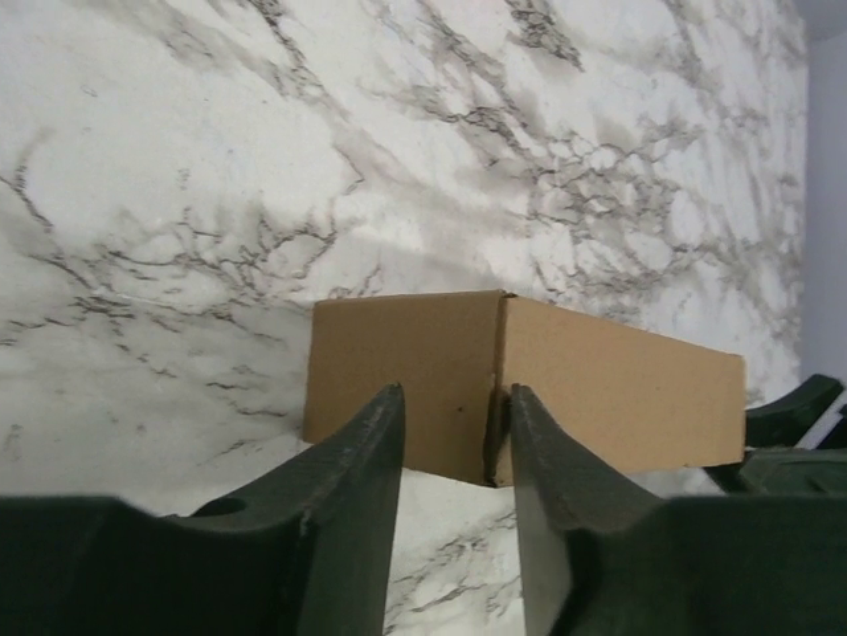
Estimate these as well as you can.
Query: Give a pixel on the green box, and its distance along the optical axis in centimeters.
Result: Not in the image
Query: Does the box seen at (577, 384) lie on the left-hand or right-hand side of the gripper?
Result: Right
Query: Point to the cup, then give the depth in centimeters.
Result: Not in this picture
